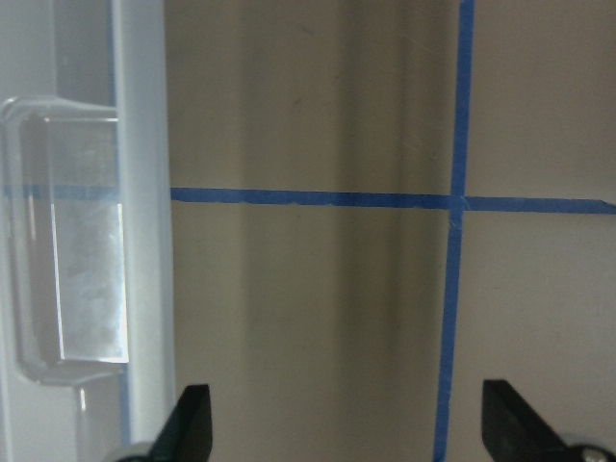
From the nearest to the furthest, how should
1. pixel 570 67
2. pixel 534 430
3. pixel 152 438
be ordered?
pixel 534 430 < pixel 570 67 < pixel 152 438

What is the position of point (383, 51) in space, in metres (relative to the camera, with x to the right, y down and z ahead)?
(0.050, -0.121, 0.303)

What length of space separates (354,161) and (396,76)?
0.207ft

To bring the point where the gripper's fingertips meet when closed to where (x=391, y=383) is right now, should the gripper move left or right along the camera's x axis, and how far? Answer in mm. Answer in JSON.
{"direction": "right", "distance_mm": 48}

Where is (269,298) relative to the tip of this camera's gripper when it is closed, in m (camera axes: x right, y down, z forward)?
(-0.041, -0.008, 0.166)

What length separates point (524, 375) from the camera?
0.329m

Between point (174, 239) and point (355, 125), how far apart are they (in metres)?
0.151

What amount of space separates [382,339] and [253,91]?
7.82 inches

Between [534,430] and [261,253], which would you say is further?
[261,253]

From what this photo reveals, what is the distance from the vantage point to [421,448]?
338mm

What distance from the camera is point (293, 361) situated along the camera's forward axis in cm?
33.1

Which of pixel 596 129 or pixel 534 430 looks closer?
pixel 534 430

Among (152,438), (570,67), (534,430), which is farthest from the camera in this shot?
(152,438)

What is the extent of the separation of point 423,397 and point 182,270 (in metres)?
0.200

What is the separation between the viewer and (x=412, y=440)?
33.7 centimetres

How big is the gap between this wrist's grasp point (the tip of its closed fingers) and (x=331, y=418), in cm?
19.5

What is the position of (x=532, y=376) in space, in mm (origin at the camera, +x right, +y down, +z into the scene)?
(164, 107, 329)

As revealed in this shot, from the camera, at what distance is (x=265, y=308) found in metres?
0.327

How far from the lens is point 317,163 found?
313mm

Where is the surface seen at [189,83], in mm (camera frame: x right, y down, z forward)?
(-83, -102, 307)

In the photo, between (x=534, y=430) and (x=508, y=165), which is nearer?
(x=534, y=430)

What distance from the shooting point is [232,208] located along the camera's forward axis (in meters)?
0.318

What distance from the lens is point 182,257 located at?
12.71 inches

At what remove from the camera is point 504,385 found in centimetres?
13.8

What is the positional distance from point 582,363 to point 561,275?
0.069 m

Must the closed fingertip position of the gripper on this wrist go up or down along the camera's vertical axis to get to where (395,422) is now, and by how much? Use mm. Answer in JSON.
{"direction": "down", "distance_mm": 86}

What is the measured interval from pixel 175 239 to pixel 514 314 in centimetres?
25.0
